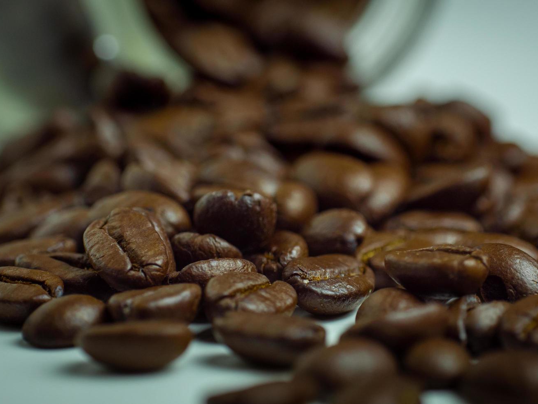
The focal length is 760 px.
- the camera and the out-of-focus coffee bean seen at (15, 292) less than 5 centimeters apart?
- No
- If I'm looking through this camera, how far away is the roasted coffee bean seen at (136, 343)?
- Approx. 7 centimeters
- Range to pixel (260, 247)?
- Approx. 10 centimeters
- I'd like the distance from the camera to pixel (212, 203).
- Approx. 9 centimeters
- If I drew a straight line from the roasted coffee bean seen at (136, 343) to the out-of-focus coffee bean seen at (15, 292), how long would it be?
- Approx. 2 centimeters
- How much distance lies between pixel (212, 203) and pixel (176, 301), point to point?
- Approx. 2 centimeters
